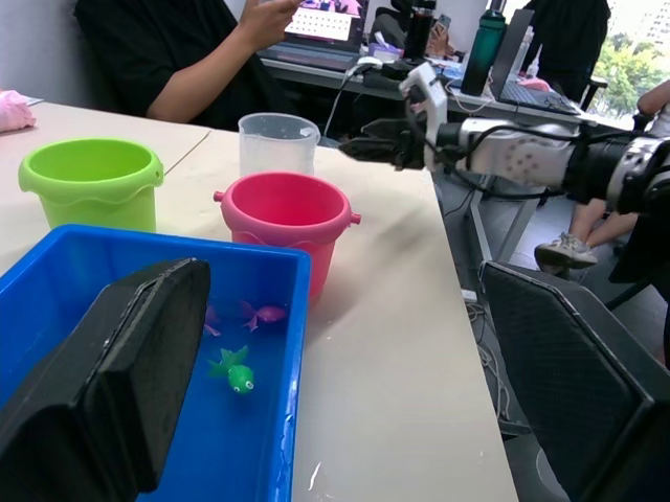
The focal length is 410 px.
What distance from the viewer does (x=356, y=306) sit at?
40.3 centimetres

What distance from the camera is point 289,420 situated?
21.0cm

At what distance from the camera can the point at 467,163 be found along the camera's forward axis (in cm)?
48.3

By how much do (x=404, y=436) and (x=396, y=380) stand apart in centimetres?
4.9

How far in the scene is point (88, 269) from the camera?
1.074 ft

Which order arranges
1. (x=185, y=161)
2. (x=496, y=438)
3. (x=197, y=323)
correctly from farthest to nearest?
1. (x=185, y=161)
2. (x=496, y=438)
3. (x=197, y=323)

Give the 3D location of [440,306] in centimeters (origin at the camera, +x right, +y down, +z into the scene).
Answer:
(11.2, 5.7, 42.2)

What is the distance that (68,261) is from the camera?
0.31 meters

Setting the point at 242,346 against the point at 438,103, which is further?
the point at 438,103

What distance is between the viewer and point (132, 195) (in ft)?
1.25

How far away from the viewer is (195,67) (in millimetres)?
857

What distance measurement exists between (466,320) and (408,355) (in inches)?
3.32

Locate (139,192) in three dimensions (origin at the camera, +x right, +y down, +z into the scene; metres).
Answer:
(-0.179, -0.055, 0.386)

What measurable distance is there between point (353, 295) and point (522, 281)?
1.105ft

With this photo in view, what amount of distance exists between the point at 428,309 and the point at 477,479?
171 mm

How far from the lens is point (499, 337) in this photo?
3.69 inches

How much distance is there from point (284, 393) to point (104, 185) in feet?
0.84

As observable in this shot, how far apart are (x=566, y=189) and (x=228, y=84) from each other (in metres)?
0.75

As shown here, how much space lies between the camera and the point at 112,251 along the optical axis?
32.7cm

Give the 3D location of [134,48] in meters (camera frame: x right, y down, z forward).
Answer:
(-0.392, -0.406, 0.818)

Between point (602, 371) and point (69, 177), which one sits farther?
point (69, 177)

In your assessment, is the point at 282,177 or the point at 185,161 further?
the point at 185,161

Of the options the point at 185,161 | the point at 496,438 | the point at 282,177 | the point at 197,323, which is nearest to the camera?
the point at 197,323
